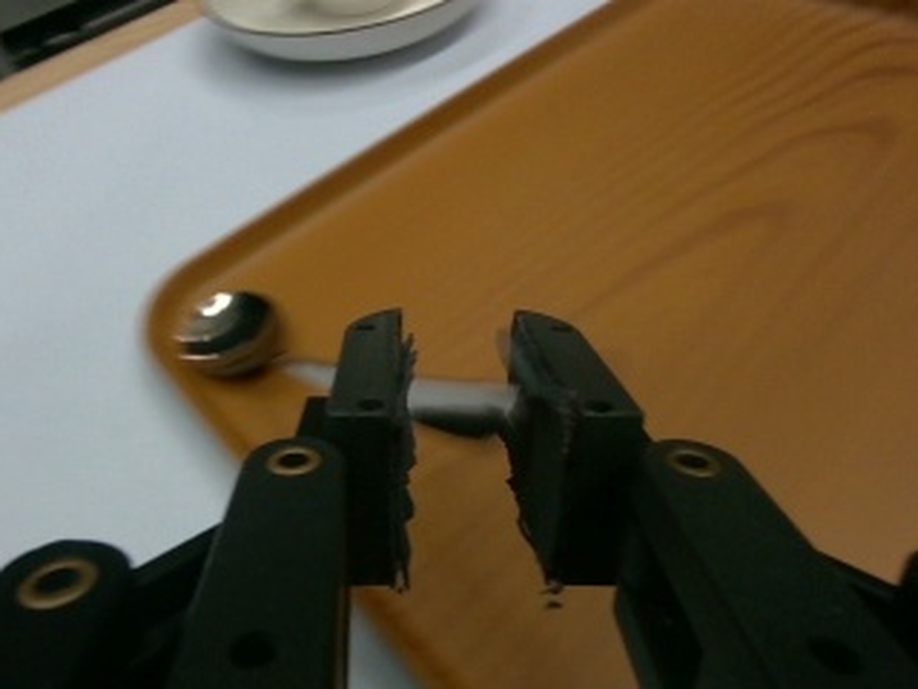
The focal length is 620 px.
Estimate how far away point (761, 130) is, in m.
0.263
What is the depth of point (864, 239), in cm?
21.8
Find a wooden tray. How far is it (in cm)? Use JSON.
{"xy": [712, 182], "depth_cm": 24.6}
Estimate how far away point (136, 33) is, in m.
0.467
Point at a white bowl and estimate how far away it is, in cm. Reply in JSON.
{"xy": [302, 41], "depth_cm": 32.0}
